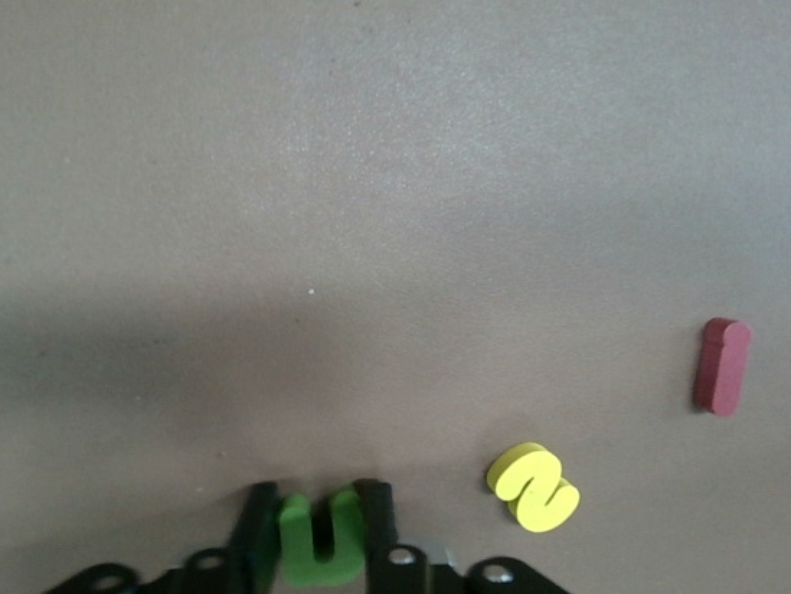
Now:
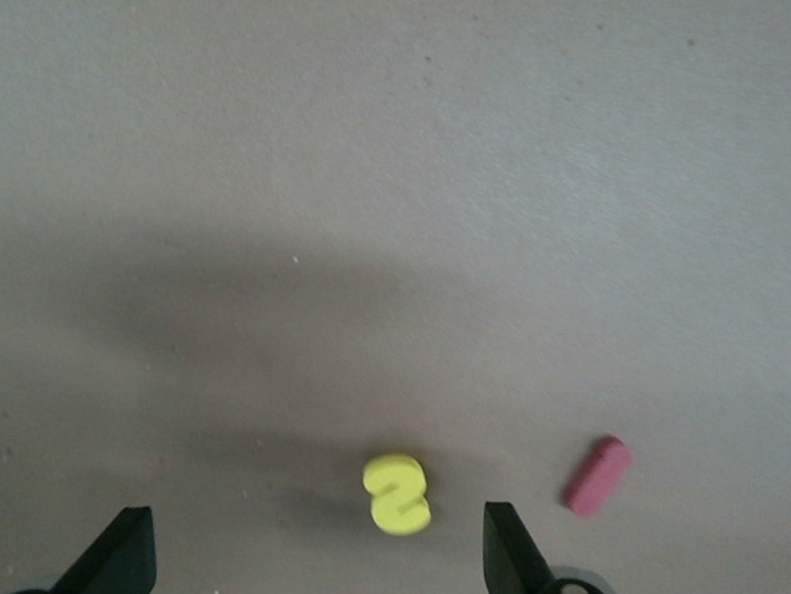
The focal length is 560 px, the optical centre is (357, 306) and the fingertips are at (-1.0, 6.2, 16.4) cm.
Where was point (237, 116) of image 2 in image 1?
[171, 161]
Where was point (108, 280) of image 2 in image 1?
[108, 415]
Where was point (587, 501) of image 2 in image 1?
[723, 396]
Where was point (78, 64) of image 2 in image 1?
out of view
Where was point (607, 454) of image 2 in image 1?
[723, 339]
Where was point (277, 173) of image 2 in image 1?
[247, 206]
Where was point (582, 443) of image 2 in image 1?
[691, 340]
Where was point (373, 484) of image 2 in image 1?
[507, 489]
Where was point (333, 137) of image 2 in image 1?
[291, 140]
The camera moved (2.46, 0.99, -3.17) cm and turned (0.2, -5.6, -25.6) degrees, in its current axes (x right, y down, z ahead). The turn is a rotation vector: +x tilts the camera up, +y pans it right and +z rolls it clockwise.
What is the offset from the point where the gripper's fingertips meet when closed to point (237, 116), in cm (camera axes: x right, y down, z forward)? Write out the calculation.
Match in image 1: (171, 161)
Lens distortion: small
Without the rotation = (171, 161) rotated by (-0.2, 5.6, 25.6) degrees = (306, 113)
Shift in x = 306 - 237 = 69 px
Pixels from centre = 306 - 357 = -51 px
Depth = (focal length * move right - pixels from centre * move ahead) / shift = (560 * 2.46 - (-51) * (-3.17)) / 69 = (1377.6 - 161.67) / 69 = 1215.93 / 69 = 17.6 cm
Right of the camera = (x - centre x) * depth / focal length = (237 - 357) * 17.6 / 560 = -3.8 cm
Down from the camera = (y - centre y) * depth / focal length = (116 - 306) * 17.6 / 560 = -6.0 cm
From the fingertips = (right, down, depth) - fingertips = (-3.8, -6.0, 17.6) - (-1.0, 6.2, 16.4) = (-2.8, -12.2, 1.2) cm
Between the fingers? no
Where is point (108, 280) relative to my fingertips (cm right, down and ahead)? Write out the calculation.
Match in image 1: (108, 415)
Lens distortion: small
Without the rotation = (108, 415) rotated by (-0.2, 5.6, 25.6) degrees = (148, 311)
Shift in x = 148 - 108 = 40 px
Pixels from centre = 148 - 357 = -209 px
Depth = (focal length * move right - pixels from centre * move ahead) / shift = (560 * 2.46 - (-209) * (-3.17)) / 40 = (1377.6 - 662.53) / 40 = 715.07 / 40 = 17.9 cm
Right of the camera = (x - centre x) * depth / focal length = (108 - 357) * 17.9 / 560 = -8.0 cm
Down from the camera = (y - centre y) * depth / focal length = (280 - 306) * 17.9 / 560 = -0.8 cm
From the fingertips = (right, down, depth) - fingertips = (-8.0, -0.8, 17.9) - (-1.0, 6.2, 16.4) = (-7.0, -7.0, 1.5) cm
Between the fingers? no
